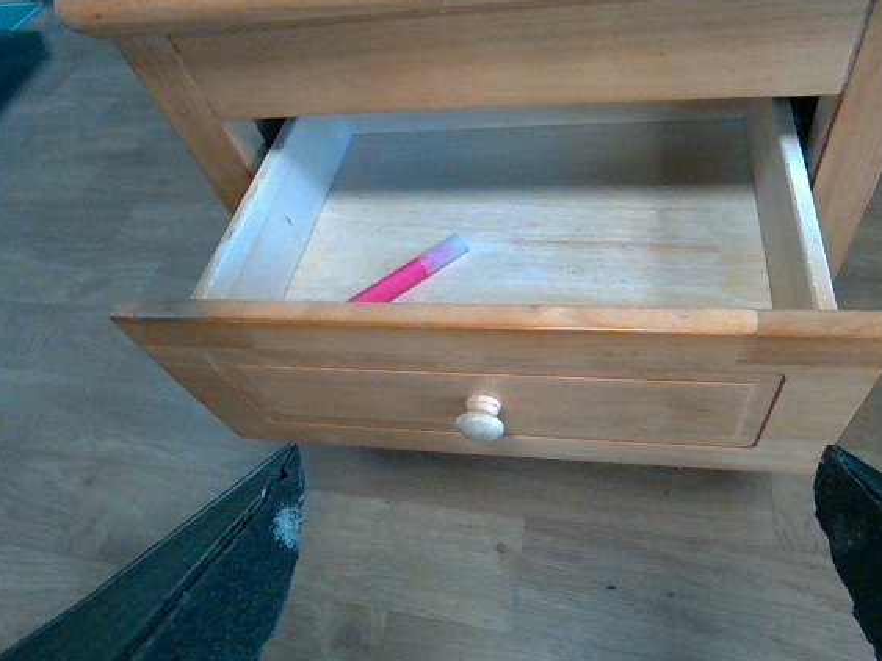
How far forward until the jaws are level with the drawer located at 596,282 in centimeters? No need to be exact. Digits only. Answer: 30
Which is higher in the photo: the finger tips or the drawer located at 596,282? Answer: the drawer located at 596,282
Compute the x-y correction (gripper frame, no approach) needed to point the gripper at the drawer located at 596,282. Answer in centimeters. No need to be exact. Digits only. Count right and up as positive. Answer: (+6, -12)
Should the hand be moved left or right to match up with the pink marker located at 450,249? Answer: left
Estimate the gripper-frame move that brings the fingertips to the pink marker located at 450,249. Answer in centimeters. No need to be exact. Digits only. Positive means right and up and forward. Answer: (-4, -11, +34)
